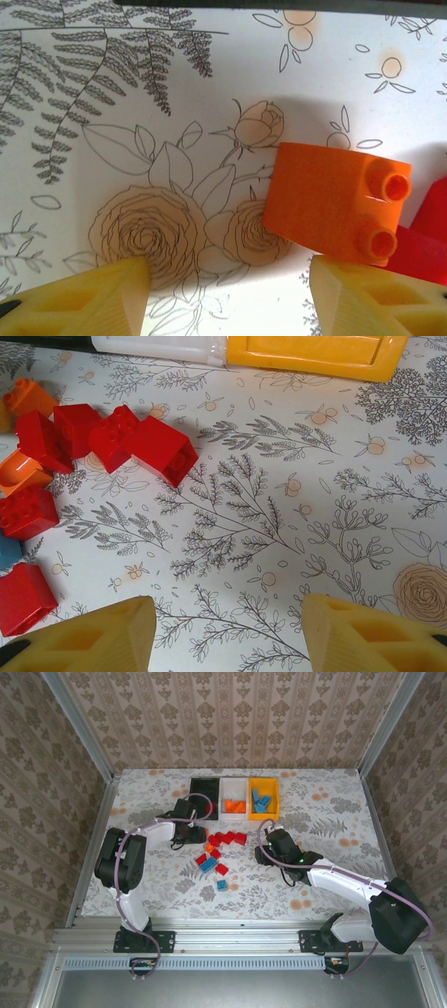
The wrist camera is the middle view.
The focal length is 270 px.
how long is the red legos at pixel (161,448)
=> 4.9cm
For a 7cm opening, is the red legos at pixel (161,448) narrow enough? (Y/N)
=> Y
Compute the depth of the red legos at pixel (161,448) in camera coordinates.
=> 19.0cm
